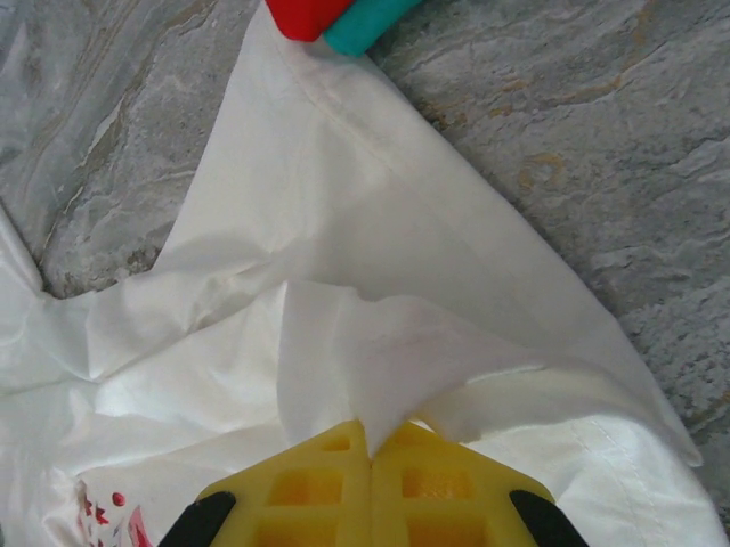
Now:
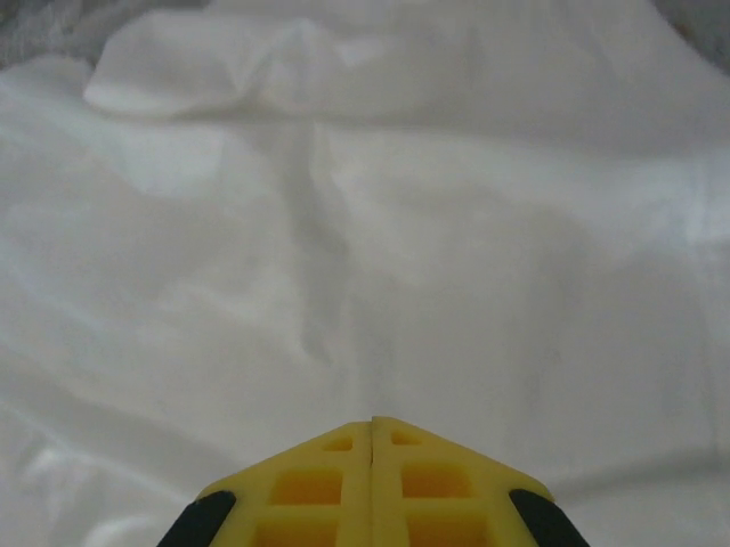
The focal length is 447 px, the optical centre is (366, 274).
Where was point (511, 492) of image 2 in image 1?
on the gripper
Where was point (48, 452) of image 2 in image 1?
out of view
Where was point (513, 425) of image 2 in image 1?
out of view
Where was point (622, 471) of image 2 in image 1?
out of view
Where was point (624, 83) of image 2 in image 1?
[506, 222]
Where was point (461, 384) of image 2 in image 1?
hidden
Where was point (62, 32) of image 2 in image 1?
[83, 241]
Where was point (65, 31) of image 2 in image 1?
[85, 239]
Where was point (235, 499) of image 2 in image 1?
on the gripper
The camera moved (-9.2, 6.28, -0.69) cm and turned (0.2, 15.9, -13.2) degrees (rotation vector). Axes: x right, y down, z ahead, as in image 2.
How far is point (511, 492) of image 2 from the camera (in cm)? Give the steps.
Match in image 1: it moves with the camera, so can't triangulate
Estimated depth ≈ 6.2 cm
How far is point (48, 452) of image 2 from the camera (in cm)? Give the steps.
Match in image 1: out of view, so can't triangulate
Estimated depth ≈ 28.2 cm
